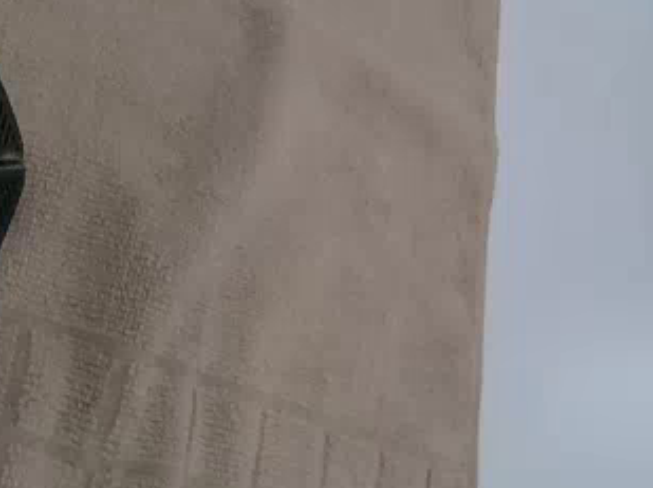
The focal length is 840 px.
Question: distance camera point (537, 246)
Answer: 430 mm

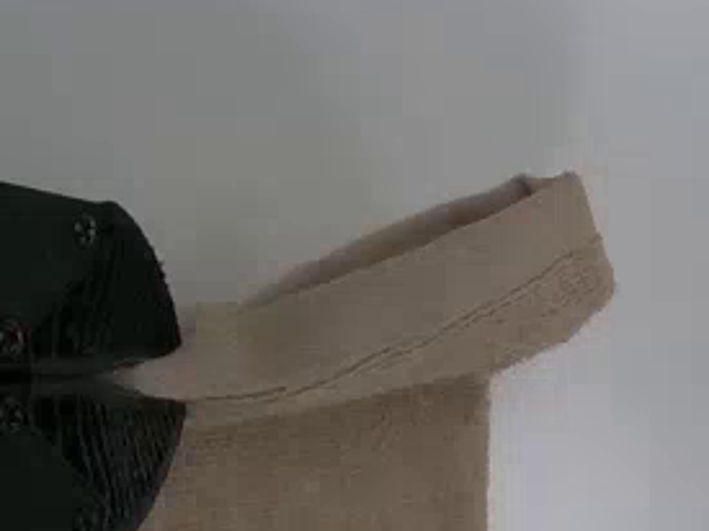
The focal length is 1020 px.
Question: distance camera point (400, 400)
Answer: 312 mm

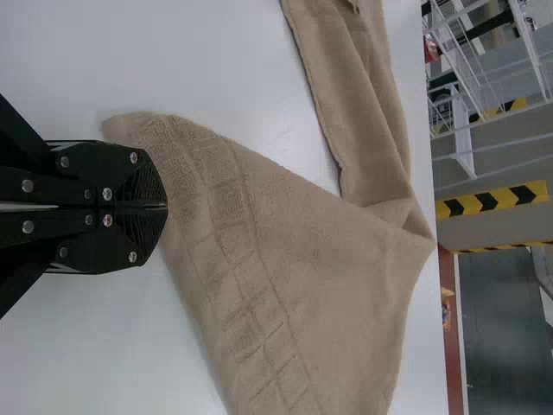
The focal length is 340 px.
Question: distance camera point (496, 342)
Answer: 3266 mm

